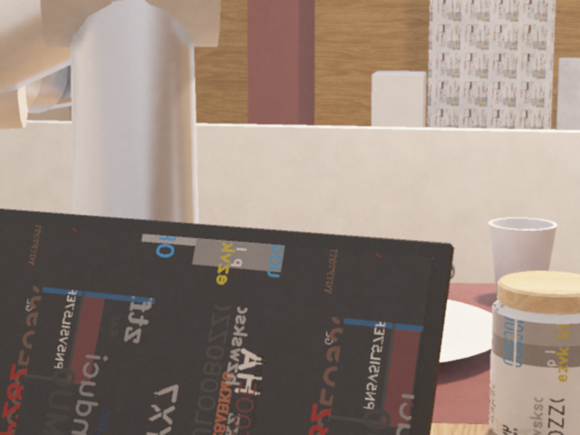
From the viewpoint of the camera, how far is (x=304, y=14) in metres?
3.650

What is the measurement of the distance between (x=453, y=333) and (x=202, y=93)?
143.30 inches

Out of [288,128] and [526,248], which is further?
[288,128]

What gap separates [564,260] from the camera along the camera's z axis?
161.7 centimetres

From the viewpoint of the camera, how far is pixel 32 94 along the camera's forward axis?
1.076 m

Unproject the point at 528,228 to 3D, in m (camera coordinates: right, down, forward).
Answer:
(0.258, 0.012, 1.345)

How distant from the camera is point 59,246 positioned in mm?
737

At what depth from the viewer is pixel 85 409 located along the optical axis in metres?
0.704

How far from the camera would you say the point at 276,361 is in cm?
67.1

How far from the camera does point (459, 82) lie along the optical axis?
11.550 ft

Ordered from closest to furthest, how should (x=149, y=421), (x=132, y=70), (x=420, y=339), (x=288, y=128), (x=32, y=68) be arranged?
(x=420, y=339), (x=149, y=421), (x=132, y=70), (x=32, y=68), (x=288, y=128)

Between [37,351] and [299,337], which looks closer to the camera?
[299,337]

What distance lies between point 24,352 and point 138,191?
137mm

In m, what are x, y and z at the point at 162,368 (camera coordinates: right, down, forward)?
(-0.071, 0.084, 0.694)

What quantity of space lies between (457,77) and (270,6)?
0.568 m

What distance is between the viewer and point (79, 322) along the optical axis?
0.720 meters

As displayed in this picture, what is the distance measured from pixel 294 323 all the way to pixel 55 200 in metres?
1.100
